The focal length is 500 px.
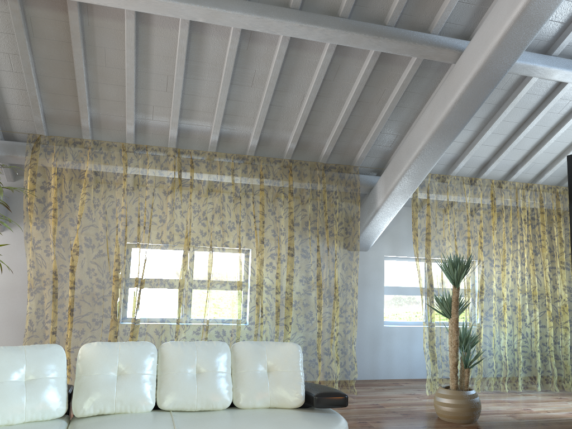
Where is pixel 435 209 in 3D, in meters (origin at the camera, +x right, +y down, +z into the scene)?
(3.63, -0.13, 12.05)

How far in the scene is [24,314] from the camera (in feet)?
17.8

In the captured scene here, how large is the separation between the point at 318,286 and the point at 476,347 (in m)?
5.39

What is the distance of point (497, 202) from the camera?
12416 mm

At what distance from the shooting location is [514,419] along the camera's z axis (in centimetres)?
466

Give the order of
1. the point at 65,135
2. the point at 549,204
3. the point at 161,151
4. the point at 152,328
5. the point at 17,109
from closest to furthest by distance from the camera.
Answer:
the point at 17,109 → the point at 65,135 → the point at 152,328 → the point at 161,151 → the point at 549,204

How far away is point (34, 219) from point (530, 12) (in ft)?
34.1

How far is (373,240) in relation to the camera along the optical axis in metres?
6.34

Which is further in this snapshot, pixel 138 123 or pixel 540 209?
pixel 540 209

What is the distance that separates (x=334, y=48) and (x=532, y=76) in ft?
6.21

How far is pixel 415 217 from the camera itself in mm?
16428

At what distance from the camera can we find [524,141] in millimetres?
5843

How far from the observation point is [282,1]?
4044 mm

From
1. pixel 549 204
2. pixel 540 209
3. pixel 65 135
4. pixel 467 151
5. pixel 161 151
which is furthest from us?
pixel 540 209

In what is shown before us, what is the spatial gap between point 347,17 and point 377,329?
399 centimetres

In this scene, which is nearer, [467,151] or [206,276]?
[467,151]

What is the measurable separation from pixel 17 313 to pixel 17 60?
2719 mm

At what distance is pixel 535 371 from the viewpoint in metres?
12.0

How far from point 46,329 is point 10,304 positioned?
470cm

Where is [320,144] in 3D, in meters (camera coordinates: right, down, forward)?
(0.39, -0.79, 5.57)

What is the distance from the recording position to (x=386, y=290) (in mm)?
6737

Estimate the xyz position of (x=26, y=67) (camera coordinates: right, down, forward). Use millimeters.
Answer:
(-2248, -1270, 4291)

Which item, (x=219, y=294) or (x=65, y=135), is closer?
(x=65, y=135)
